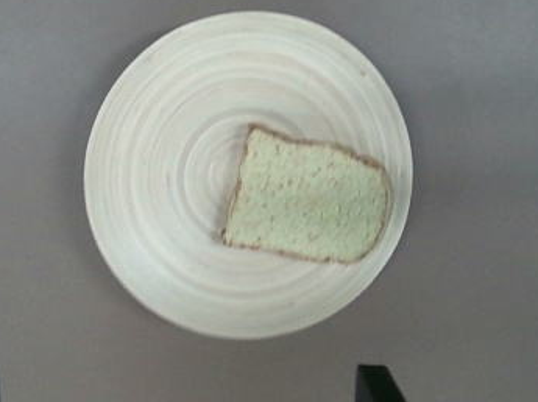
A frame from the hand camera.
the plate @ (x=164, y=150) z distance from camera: 566 millimetres.
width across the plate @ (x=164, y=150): 307 millimetres.
